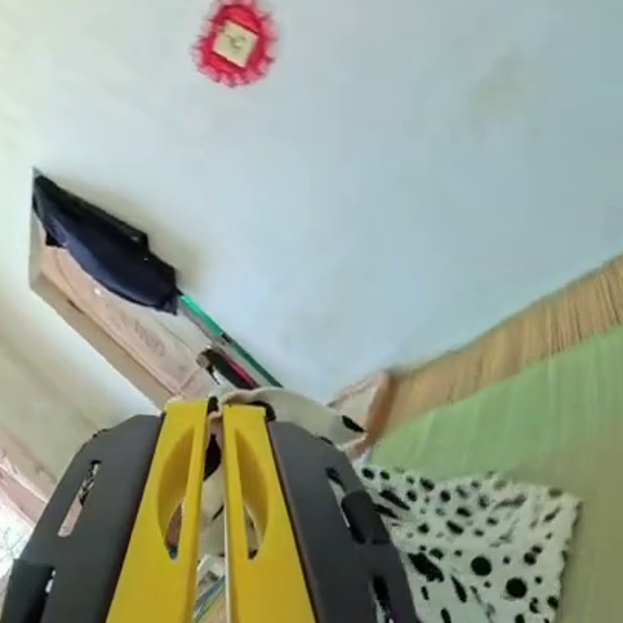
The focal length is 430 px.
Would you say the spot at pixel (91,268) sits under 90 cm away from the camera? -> No
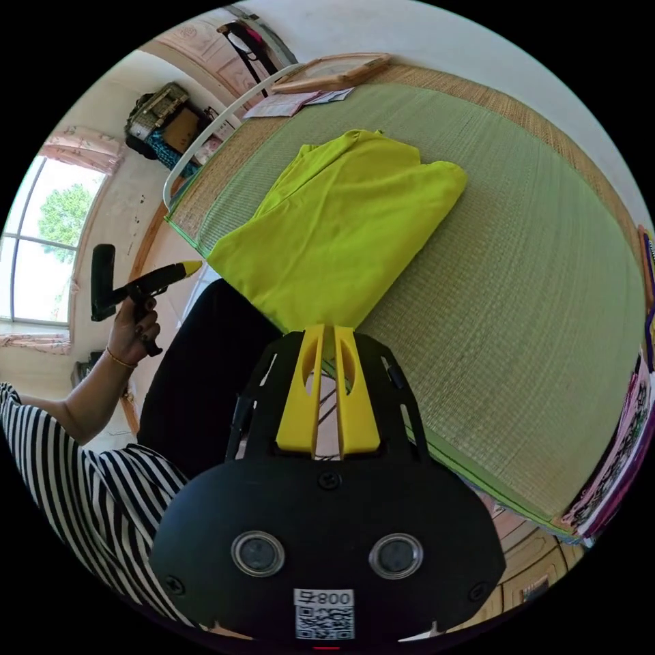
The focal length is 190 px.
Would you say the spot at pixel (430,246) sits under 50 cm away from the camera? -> Yes
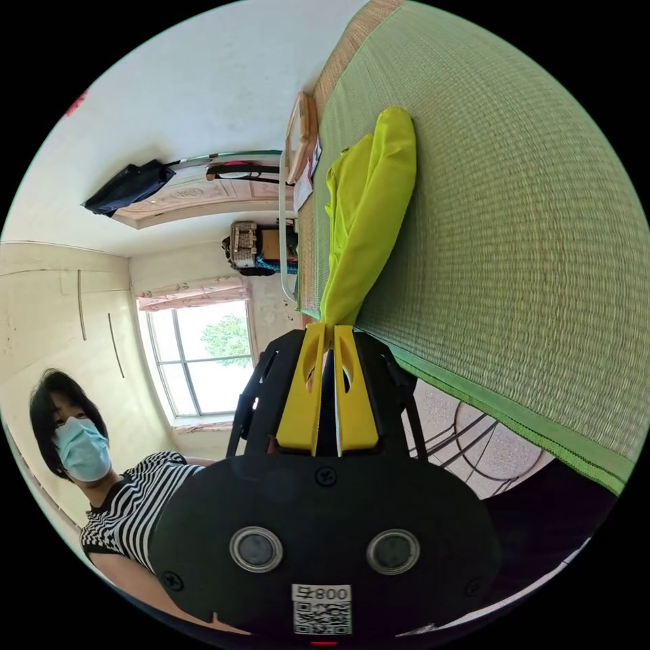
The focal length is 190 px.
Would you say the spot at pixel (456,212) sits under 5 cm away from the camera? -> No
